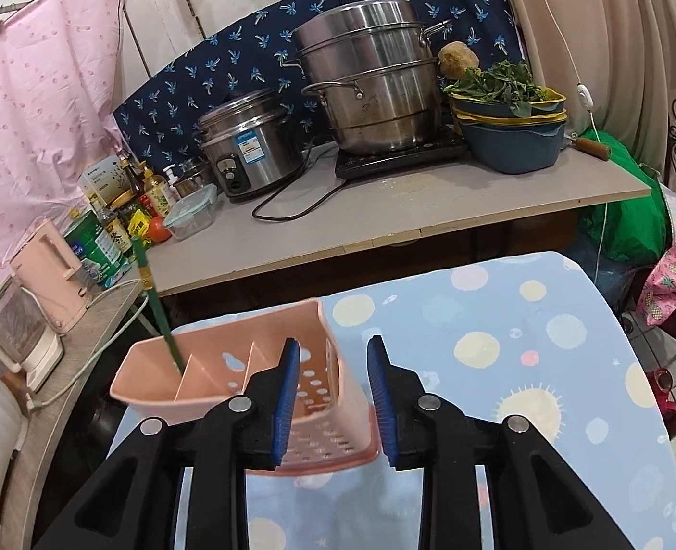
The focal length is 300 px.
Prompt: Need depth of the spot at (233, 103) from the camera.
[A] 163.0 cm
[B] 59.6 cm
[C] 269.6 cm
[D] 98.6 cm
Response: [B] 59.6 cm

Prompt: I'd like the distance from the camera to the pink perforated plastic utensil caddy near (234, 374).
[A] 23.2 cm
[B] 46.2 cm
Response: [A] 23.2 cm

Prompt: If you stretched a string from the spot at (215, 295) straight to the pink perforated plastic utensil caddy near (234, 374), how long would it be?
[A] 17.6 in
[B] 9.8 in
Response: [A] 17.6 in

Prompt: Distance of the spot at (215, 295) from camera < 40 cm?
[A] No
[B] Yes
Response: [A] No

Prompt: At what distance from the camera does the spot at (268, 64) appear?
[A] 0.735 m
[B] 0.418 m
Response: [A] 0.735 m

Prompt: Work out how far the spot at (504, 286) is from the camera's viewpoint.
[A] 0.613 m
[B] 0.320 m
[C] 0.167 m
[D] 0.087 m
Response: [B] 0.320 m

